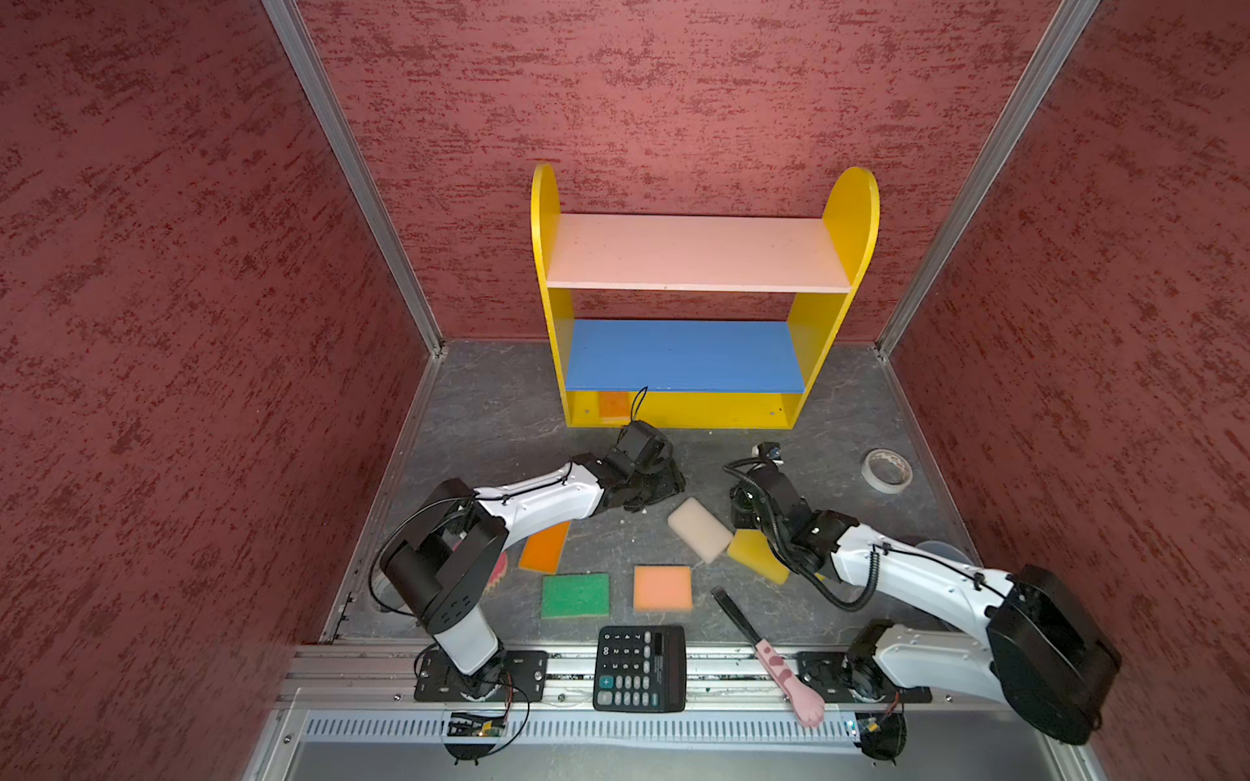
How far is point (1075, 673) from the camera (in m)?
0.409
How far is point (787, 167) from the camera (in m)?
0.910
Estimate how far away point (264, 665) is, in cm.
70.6
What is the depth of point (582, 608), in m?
0.803
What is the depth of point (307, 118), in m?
0.801
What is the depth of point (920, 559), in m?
0.525
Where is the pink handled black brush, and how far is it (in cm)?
(810, 709), 70.8 cm
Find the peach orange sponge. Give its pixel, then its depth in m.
(654, 588), 0.820 m
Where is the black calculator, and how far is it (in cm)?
(640, 668), 74.1 cm
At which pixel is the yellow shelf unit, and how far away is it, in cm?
(694, 373), 91.9 cm
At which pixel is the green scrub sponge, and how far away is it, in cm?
(563, 595), 82.3 cm
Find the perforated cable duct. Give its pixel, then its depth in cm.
(330, 728), 70.8 cm
